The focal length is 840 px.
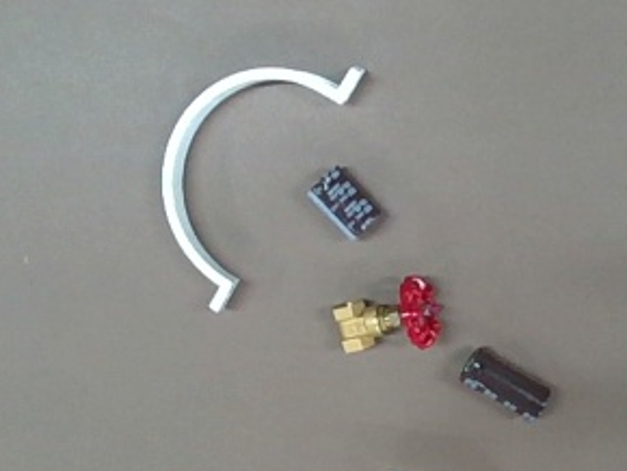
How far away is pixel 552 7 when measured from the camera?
1.911 feet

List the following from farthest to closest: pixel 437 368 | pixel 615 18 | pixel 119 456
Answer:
pixel 119 456 → pixel 437 368 → pixel 615 18

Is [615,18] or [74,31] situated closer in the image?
[615,18]

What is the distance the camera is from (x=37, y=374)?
66.7cm

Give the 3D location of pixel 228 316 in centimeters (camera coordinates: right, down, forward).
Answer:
(-6.4, 6.2, 63.9)

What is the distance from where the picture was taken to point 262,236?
0.629 metres

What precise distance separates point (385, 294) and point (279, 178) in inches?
4.51

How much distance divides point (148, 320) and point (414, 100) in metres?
0.258

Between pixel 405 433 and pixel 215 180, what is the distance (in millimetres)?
236

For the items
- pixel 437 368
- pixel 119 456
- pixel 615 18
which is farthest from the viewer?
pixel 119 456

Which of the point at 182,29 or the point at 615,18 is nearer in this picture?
the point at 615,18

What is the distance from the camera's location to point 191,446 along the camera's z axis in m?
0.654

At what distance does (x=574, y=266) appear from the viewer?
1.950ft

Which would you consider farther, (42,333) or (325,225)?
(42,333)

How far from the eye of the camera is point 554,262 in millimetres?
597

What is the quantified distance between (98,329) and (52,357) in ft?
0.146

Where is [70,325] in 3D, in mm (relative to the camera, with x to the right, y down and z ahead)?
(-186, 71, 660)

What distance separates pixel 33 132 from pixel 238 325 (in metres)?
0.206

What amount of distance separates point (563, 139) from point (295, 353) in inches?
9.85

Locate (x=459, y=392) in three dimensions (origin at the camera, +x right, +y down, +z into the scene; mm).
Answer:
(110, 118, 616)

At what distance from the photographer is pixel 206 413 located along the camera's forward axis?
0.649 m

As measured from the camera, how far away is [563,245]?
59.5 centimetres

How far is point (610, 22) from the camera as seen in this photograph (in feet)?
1.893
